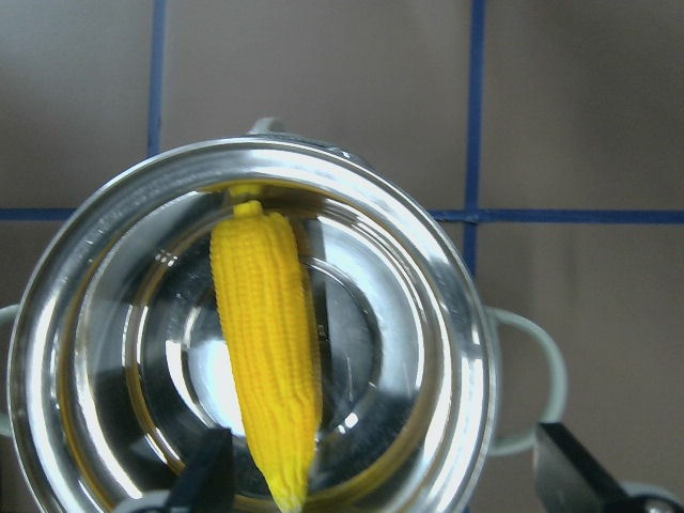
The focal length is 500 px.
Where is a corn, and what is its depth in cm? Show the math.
Position in the image: (262, 298)
Edge pixels: (232, 364), (317, 347)
Size in pixels = √((317 - 232)² + (364 - 347)²) = 87 px
Actual size ≈ 4.9 cm
Depth = focal length · actual size / size in pixels = 500 · 4.9 / 87 = 28.2 cm
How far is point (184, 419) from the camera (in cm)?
32.7
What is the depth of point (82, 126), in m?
0.388
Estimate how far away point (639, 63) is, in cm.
36.1
